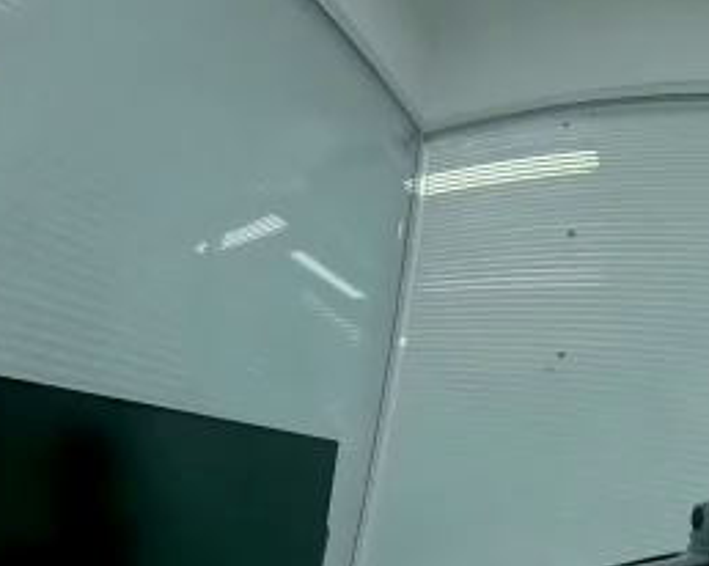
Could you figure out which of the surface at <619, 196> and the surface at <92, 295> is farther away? the surface at <619, 196>
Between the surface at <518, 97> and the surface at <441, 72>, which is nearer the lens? the surface at <518, 97>
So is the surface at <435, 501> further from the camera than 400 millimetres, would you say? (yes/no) yes
